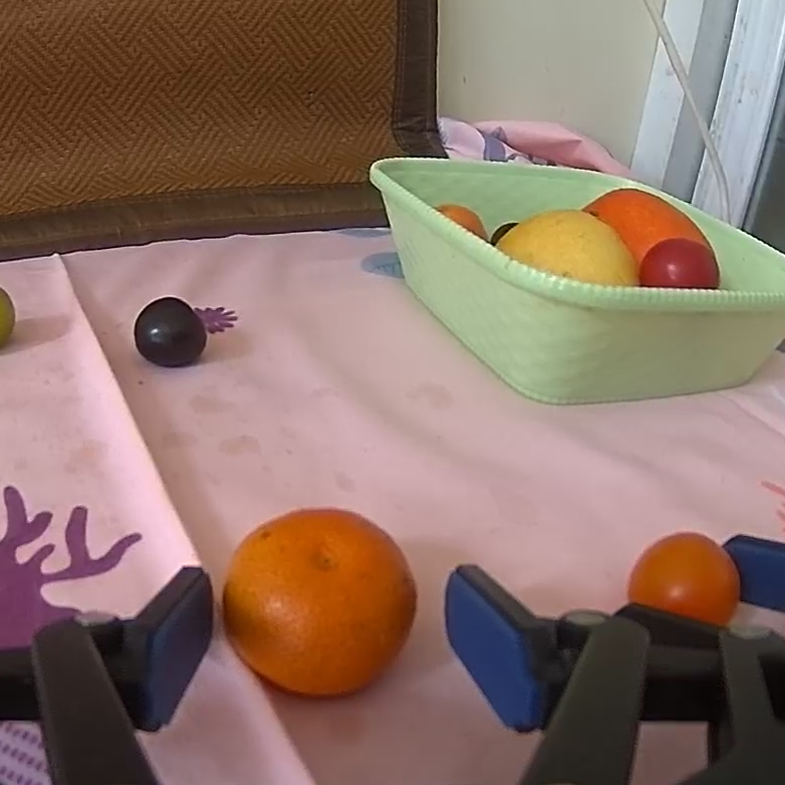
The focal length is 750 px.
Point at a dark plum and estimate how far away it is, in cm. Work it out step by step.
Location: (171, 330)
Edge pixels: (134, 332), (206, 332)
Size in the image = 206 − 134 = 72 px
Physical size ≈ 2.5 cm
Depth = focal length × physical size ÷ size in the image = 750 × 2.5 ÷ 72 = 26.0 cm
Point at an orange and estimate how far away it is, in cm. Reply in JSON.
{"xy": [318, 615], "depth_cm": 13.8}
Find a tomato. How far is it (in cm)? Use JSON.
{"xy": [684, 579], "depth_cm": 16.2}
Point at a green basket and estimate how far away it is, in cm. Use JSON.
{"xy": [583, 340], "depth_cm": 23.7}
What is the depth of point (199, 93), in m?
0.427
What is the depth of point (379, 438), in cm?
23.2
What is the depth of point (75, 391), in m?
0.236
